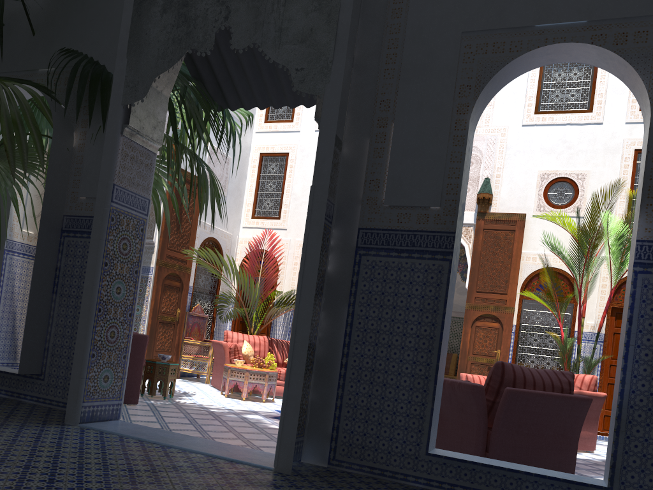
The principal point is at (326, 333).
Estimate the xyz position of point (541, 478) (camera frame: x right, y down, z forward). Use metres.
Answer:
(0.85, 0.58, 2.22)

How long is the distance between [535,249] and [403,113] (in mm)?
4672

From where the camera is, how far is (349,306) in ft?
8.41

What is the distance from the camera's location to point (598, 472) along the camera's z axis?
13.0 ft

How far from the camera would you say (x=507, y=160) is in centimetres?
687

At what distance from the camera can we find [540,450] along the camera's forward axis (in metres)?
2.96

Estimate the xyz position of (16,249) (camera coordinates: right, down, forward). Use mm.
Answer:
(-2700, -727, 4862)

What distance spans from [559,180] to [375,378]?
5.26 meters

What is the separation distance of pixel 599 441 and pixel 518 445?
154 inches

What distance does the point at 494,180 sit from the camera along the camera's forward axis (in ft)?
22.7

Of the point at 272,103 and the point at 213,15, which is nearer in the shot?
the point at 213,15

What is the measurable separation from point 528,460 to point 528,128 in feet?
17.0

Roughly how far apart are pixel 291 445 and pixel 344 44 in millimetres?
1695

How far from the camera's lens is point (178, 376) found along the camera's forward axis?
705 centimetres

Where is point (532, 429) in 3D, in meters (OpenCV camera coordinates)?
(1.08, 0.51, 2.93)

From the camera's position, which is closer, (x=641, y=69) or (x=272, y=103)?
(x=641, y=69)

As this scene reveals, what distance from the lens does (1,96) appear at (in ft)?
10.2

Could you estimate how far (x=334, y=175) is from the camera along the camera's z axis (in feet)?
8.50

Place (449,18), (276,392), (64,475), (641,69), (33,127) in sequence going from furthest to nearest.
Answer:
1. (276,392)
2. (33,127)
3. (449,18)
4. (641,69)
5. (64,475)

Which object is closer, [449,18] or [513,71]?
[513,71]

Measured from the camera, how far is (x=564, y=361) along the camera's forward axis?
19.1ft

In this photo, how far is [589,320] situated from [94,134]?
5492 mm

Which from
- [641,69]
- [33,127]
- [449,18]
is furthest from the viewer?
[33,127]
